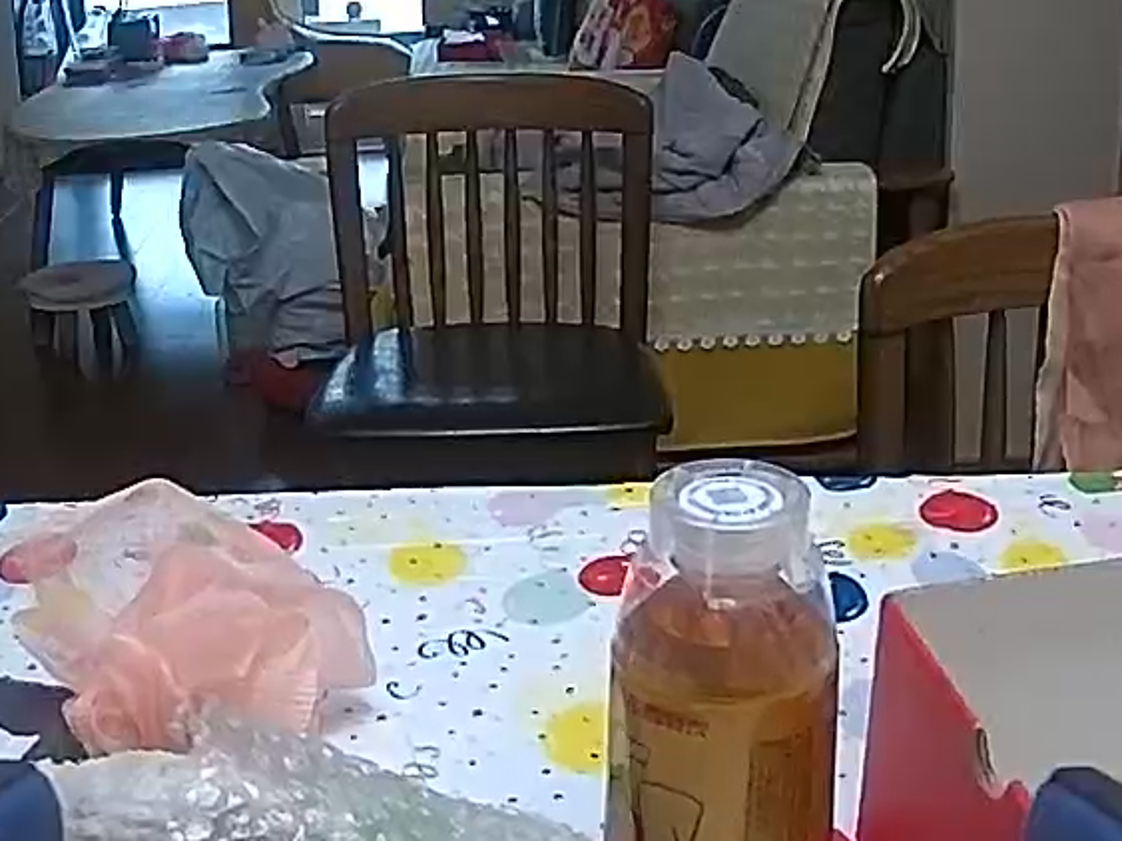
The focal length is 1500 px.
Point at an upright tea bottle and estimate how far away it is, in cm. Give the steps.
Location: (724, 770)
Endpoints: (609, 759), (836, 763)
Apparent span = sqrt((836 - 609)**2 + (763 - 759)**2) = 227 px
True span ~ 6.4 cm
Distance = focal length * true span / apparent span = 1500 * 6.4 / 227 = 42.3 cm
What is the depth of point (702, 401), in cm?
217.1
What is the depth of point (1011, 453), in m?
1.305
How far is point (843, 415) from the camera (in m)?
2.214
